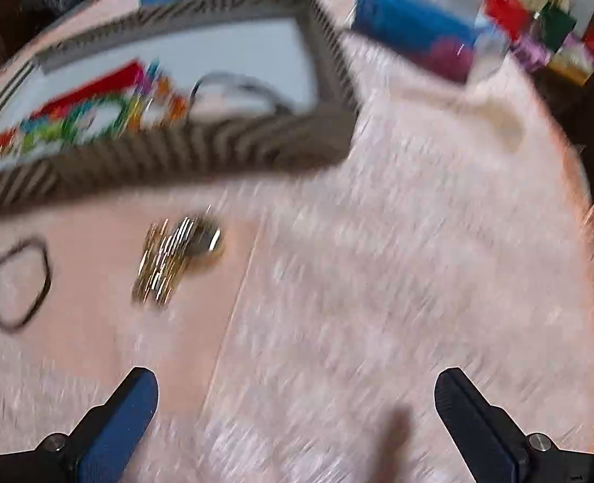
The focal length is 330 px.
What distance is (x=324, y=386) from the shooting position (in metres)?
0.125

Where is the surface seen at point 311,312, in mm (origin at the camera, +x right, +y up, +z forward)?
(6, -31, 142)

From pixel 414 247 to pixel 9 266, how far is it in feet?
0.800

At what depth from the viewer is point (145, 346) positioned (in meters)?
0.132

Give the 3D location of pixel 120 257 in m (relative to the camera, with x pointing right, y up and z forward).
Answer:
(-0.092, -0.006, 0.155)

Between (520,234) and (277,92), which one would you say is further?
(277,92)

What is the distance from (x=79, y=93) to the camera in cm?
23.3

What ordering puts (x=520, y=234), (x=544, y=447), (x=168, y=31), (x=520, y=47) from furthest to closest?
1. (x=520, y=47)
2. (x=168, y=31)
3. (x=520, y=234)
4. (x=544, y=447)

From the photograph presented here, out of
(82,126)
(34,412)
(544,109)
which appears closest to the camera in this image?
(34,412)

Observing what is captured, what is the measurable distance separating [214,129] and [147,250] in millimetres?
70

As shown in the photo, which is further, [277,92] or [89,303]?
[277,92]

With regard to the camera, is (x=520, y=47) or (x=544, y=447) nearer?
(x=544, y=447)

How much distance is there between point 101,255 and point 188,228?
0.055 m

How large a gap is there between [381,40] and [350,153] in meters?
0.177

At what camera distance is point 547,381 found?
0.121 metres

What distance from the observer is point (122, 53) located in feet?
0.905

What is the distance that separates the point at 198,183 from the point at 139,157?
0.038m

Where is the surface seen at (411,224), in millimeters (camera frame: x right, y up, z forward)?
(60, 10, 166)

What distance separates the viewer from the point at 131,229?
0.164 m

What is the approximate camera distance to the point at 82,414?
0.373 feet

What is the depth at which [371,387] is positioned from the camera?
0.125 meters

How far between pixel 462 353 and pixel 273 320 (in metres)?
0.088

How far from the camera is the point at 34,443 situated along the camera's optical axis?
0.102 meters
